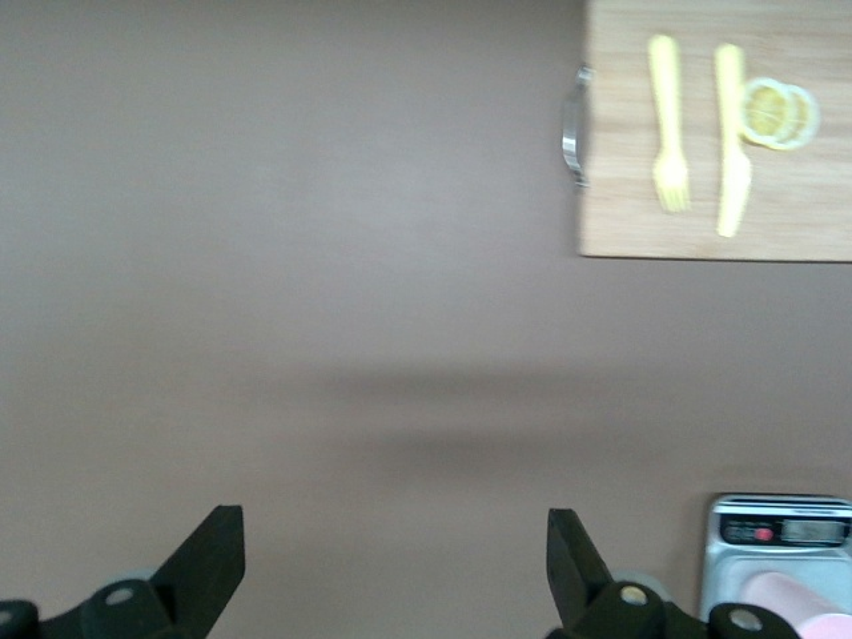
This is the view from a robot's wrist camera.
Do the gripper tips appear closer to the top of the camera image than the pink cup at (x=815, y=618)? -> Yes
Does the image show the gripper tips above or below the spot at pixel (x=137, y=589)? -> Above
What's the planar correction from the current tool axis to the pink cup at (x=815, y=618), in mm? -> Right by 324 millimeters; down by 199 millimeters
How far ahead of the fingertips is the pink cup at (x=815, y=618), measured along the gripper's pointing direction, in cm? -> 23.9 centimeters
